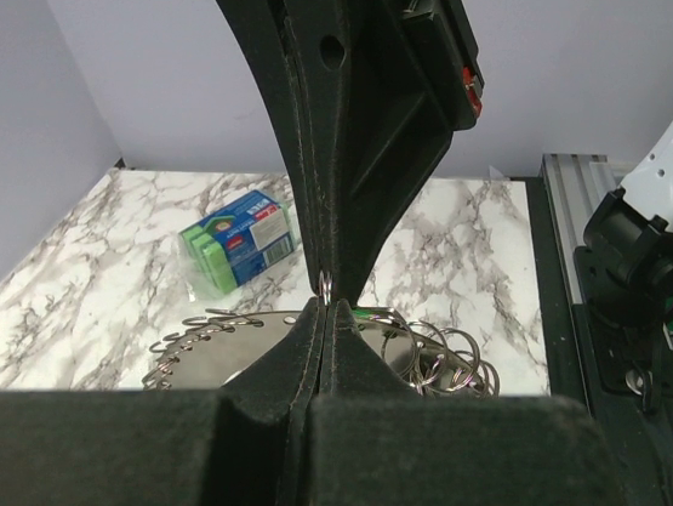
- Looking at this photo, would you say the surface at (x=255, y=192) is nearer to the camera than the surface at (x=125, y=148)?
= yep
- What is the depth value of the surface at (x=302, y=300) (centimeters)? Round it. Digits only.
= 58
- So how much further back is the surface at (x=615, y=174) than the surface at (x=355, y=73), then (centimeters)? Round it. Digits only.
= 53
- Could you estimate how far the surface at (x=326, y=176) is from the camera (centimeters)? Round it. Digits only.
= 15
